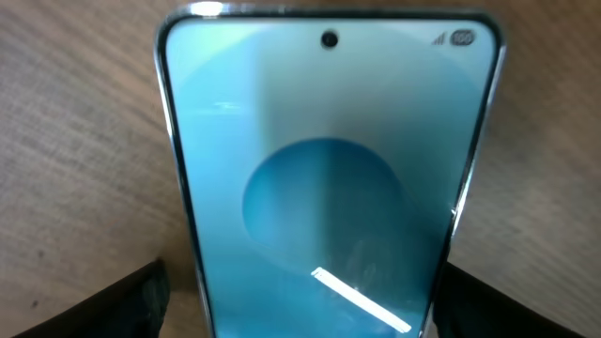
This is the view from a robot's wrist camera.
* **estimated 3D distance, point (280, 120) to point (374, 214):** 3 centimeters
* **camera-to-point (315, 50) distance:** 6 centimeters
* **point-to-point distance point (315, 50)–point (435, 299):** 8 centimeters
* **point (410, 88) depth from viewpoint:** 6 centimeters
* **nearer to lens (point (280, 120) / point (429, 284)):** point (280, 120)
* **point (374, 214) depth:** 8 centimeters
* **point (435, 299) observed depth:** 9 centimeters
